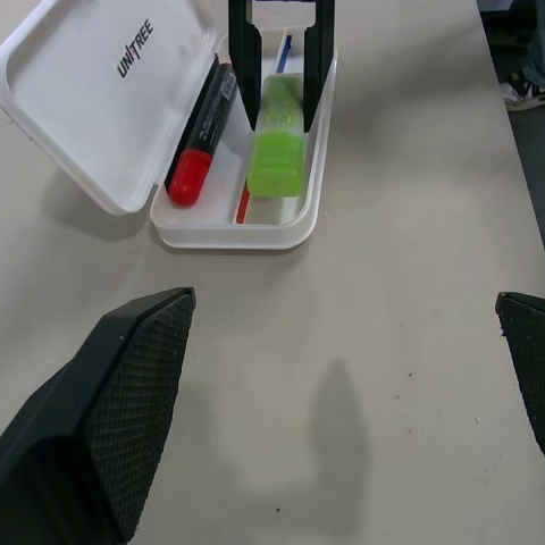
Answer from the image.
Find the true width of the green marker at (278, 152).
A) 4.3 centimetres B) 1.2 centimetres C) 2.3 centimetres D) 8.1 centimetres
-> C
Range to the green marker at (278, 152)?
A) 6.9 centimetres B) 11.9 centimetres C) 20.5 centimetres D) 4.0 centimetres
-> C
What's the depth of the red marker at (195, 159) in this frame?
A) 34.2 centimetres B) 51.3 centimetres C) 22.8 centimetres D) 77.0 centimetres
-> C
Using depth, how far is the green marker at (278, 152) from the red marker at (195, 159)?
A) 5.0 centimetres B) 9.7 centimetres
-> A
